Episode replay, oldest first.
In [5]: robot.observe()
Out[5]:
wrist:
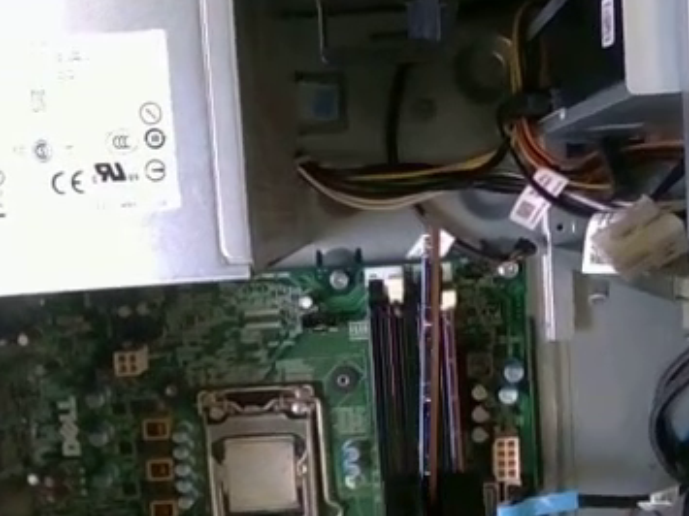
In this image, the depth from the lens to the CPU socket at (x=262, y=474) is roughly 0.331 metres.
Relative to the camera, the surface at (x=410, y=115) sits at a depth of 0.333 metres.
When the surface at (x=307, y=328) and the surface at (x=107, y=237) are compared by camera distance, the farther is the surface at (x=307, y=328).
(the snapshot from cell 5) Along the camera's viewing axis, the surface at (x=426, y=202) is 0.334 metres out.
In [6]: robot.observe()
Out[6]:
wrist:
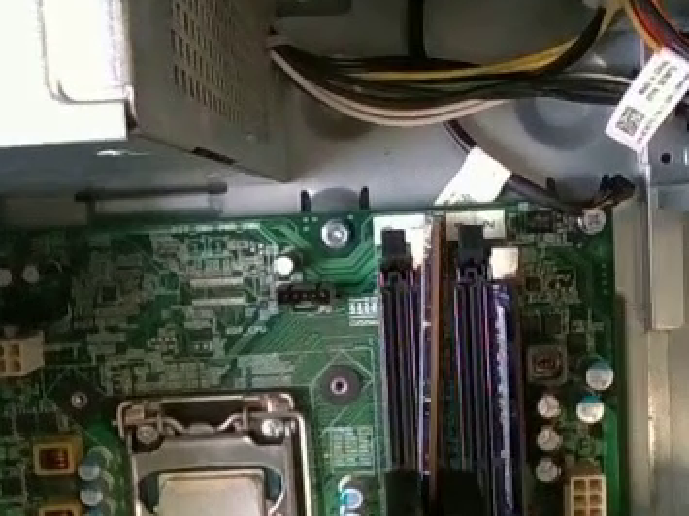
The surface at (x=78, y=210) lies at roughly 0.223 metres from the camera.
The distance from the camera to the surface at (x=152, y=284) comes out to 0.220 metres.
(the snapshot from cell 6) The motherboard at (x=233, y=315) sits 0.220 metres from the camera.
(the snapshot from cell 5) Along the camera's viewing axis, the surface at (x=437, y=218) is 0.334 metres out.
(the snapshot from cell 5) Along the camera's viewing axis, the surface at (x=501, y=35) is 0.329 metres out.
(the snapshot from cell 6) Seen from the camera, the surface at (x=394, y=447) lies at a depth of 0.216 metres.
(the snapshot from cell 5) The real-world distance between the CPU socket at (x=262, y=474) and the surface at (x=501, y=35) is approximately 0.215 metres.
